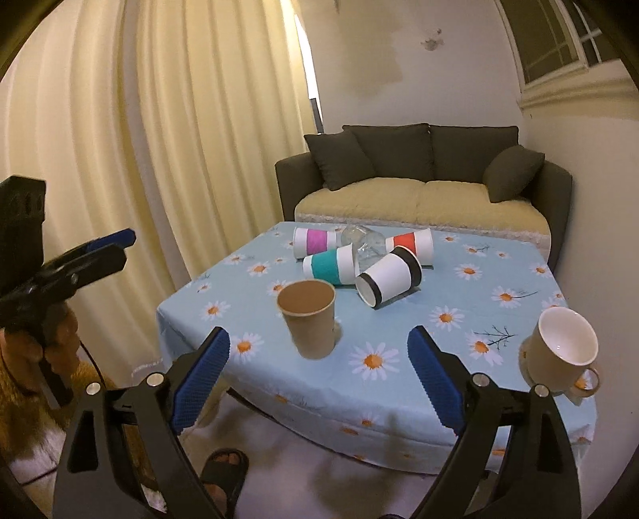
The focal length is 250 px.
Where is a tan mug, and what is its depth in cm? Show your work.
Location: (304, 303)
Opposite edges: (306, 280), (306, 357)
Size in the image = 357 - 280 = 77 px
Actual size ≈ 10.1 cm
Distance from the camera = focal length * actual size / size in the image = 250 * 10.1 / 77 = 32.8 cm
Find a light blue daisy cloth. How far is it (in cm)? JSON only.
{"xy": [360, 402], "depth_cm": 23.9}
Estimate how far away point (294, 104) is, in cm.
142.4
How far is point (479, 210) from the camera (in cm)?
76.4
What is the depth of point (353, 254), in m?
0.411
